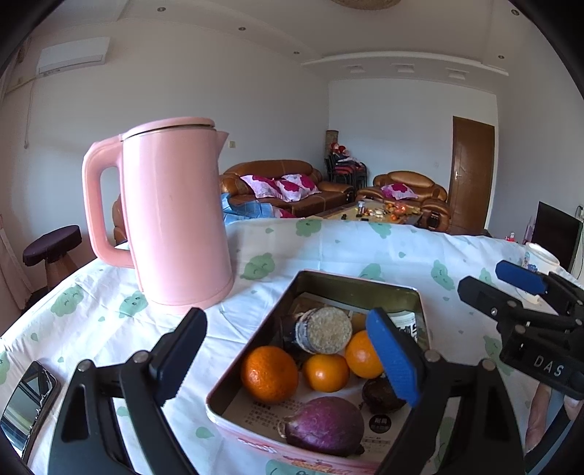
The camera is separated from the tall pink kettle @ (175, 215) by 23 centimetres.
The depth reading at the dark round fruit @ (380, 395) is 13 centimetres.
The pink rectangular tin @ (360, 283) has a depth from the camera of 25 centimetres.
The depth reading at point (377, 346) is 9 centimetres.
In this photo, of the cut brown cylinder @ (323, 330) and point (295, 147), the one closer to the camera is the cut brown cylinder @ (323, 330).
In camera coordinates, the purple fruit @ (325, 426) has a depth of 9 centimetres.
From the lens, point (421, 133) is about 317 centimetres away.
